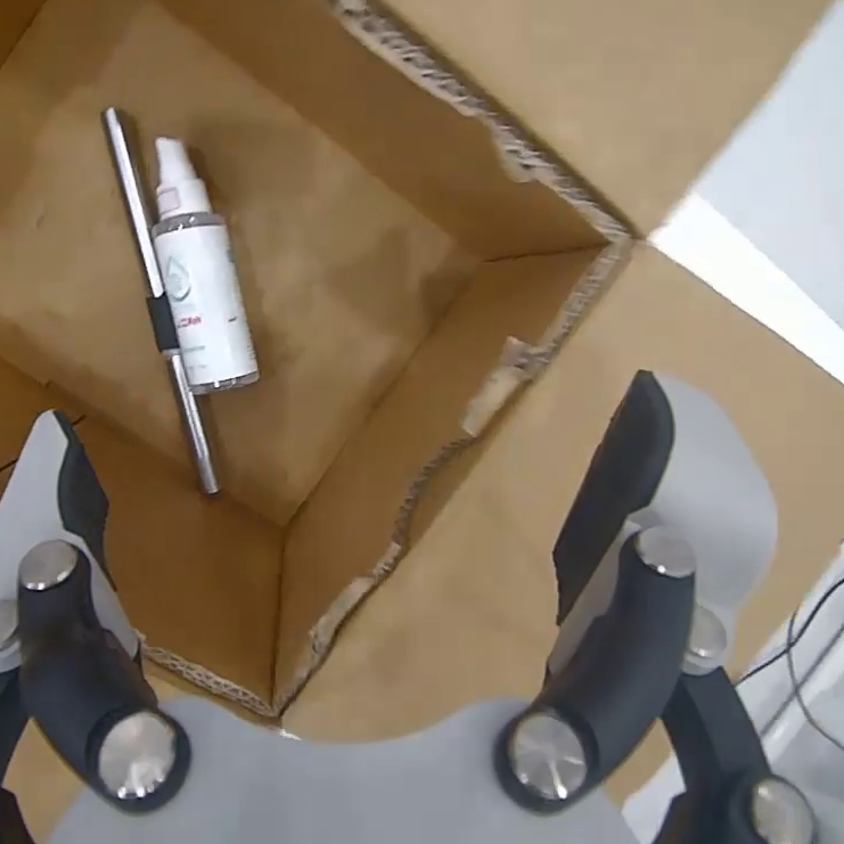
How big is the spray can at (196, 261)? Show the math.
Physical size ≈ 14.0 cm
Opposite edges: (168, 138), (225, 388)
Apparent size = √((225 − 168)² + (388 − 138)²) = 256 px
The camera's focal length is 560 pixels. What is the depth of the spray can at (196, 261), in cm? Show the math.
Depth = focal length × physical size / apparent size = 560 × 14.0 / 256 = 30.6 cm
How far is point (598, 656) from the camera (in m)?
0.07
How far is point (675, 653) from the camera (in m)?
0.07
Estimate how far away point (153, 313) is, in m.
0.32
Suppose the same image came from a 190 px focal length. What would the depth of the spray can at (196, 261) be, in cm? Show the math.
Depth = focal length × physical size / apparent size = 190 × 14.0 / 256 = 10.4 cm
